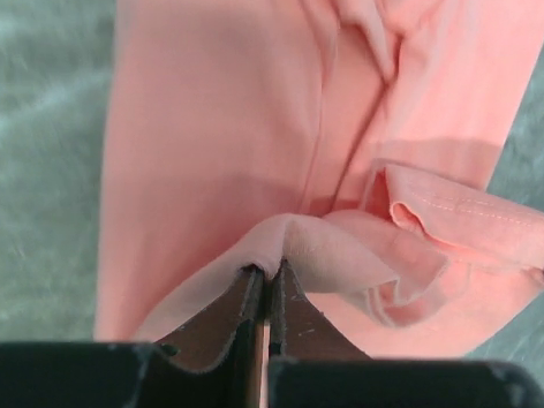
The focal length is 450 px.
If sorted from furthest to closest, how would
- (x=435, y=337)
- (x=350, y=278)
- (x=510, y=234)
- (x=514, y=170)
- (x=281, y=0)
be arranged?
1. (x=514, y=170)
2. (x=435, y=337)
3. (x=510, y=234)
4. (x=281, y=0)
5. (x=350, y=278)

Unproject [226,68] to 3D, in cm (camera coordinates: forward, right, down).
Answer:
(18.7, -1.8, -5.5)

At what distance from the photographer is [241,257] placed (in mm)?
139

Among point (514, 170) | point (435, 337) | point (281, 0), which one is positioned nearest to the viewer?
point (281, 0)

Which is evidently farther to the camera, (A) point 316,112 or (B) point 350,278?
(A) point 316,112

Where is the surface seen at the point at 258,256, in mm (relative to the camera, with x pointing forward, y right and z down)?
(136, -4, 16)

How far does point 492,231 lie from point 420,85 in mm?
80

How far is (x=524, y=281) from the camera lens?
228 mm

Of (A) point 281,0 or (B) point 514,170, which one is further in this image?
(B) point 514,170

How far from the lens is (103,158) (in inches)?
7.28

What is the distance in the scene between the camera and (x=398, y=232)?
21.3 cm

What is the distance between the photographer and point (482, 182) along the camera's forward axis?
27.4 cm

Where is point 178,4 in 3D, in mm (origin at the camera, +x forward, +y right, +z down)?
(171, -35, -75)

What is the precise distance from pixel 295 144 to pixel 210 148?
0.042m

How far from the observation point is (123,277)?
0.204 m

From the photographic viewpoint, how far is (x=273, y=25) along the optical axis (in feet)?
0.614

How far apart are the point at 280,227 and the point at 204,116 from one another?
0.219 feet

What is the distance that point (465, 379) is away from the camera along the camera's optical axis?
0.032 m

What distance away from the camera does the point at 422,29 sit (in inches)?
8.54

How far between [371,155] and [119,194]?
0.123 meters

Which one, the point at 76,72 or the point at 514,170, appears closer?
the point at 76,72

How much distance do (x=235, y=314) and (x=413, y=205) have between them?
0.138m

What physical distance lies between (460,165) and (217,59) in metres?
0.155
